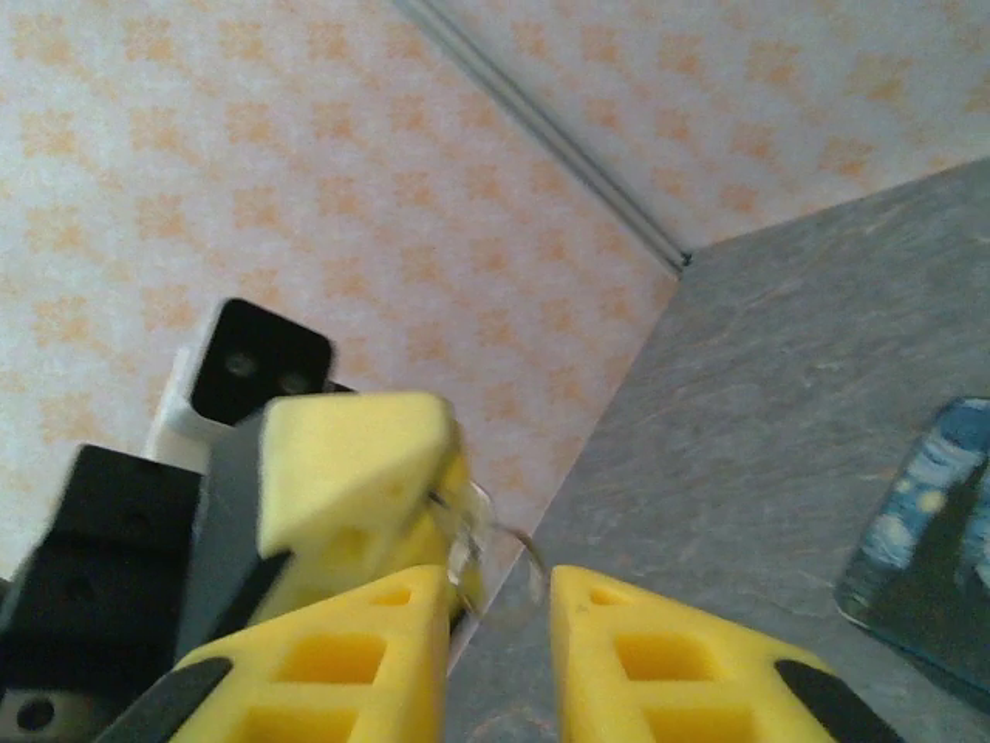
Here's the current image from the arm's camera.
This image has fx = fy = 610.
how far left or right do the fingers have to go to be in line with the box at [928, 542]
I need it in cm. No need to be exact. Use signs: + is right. 19
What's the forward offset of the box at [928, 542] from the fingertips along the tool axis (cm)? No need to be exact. 14
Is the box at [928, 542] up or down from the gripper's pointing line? down
